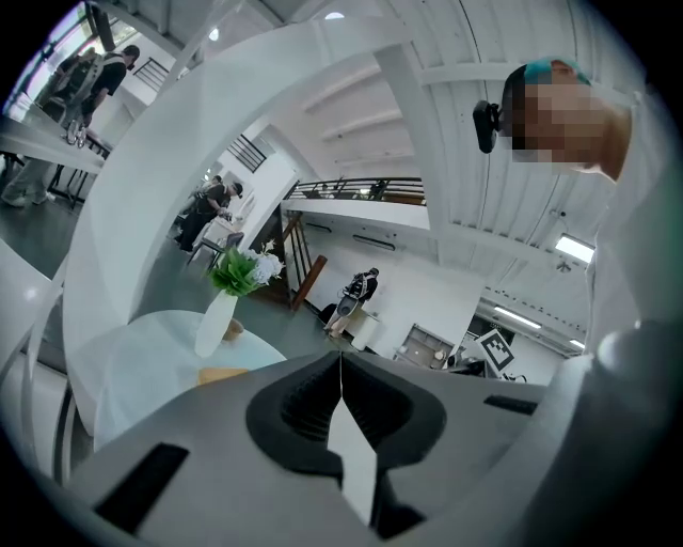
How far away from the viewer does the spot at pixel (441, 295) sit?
283.6 centimetres
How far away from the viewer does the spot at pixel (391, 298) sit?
323.2 centimetres
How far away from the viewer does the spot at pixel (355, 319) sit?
332.5 centimetres
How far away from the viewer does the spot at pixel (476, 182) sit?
132.1 centimetres
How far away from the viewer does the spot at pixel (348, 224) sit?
428.4 centimetres
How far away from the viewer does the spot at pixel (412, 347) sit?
274.2 centimetres
